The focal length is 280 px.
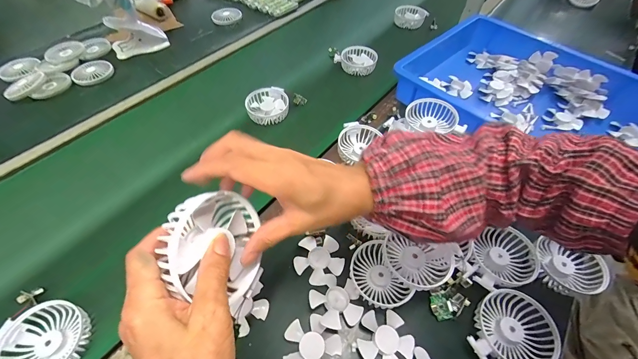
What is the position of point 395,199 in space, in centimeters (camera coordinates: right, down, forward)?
(6.2, 1.6, 23.1)

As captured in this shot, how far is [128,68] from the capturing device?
683mm

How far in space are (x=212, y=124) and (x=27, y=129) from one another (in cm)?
35.3

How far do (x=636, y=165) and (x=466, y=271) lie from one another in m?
0.225

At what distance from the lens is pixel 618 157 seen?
0.721ft

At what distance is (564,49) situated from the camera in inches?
23.10

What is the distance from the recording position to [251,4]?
0.876 metres

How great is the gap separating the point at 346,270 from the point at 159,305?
275 mm

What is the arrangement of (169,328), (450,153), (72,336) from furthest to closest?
(72,336), (450,153), (169,328)

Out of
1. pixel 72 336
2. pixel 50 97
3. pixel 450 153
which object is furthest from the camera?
pixel 50 97

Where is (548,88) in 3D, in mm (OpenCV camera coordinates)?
(504, -200, 622)

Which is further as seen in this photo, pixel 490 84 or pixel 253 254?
pixel 490 84

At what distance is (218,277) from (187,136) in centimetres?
56.2

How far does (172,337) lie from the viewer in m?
0.165

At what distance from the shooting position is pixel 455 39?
64.2cm

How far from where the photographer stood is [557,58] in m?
0.602

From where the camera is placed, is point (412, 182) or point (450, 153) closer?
point (412, 182)

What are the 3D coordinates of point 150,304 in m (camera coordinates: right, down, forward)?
(-0.102, 0.075, 0.171)

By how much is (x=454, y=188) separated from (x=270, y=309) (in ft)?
0.916

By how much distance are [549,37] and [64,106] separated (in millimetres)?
1357

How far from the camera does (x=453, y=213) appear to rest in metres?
0.252

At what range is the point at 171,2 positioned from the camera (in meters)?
0.865

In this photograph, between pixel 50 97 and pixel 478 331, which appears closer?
pixel 478 331
